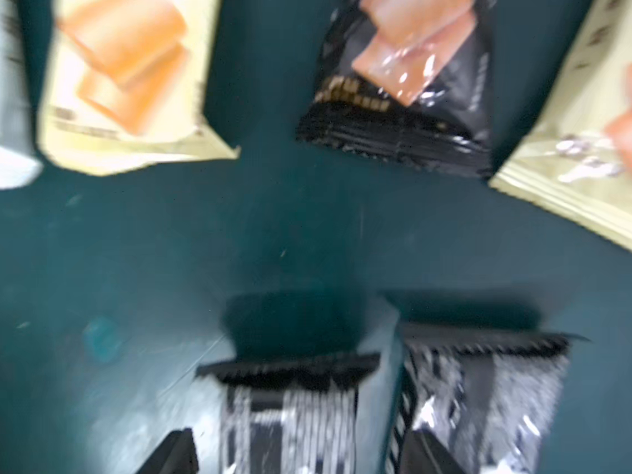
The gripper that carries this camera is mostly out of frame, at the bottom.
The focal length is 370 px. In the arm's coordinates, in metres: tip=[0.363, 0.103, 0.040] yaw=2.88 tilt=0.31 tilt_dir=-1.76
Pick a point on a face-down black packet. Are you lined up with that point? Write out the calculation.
Face-down black packet: pixel (289, 449)
Going straight down, the gripper lands at: (286, 427)
Offset right in the image ≈ 0.001 m
Offset up in the image ≈ -0.008 m
Image right, in the arm's axes = (cos(yaw), sin(yaw)) = (cos(2.88), sin(2.88)) = (-0.966, 0.259)
Image up, in the arm's axes = (-sin(yaw), cos(yaw)) = (-0.259, -0.966)
Move = offset right × image right + offset up × image up = 0.001 × (-0.966, 0.259) + (-0.008) × (-0.259, -0.966) = (0.001, 0.008) m
New position = tip + move = (0.363, 0.103) + (0.001, 0.008) = (0.364, 0.111) m
Length of the move = √(0.001² + 0.008²) = 0.008 m
Lined up (within 0.02 m)? 0.008 < 0.02, so yes
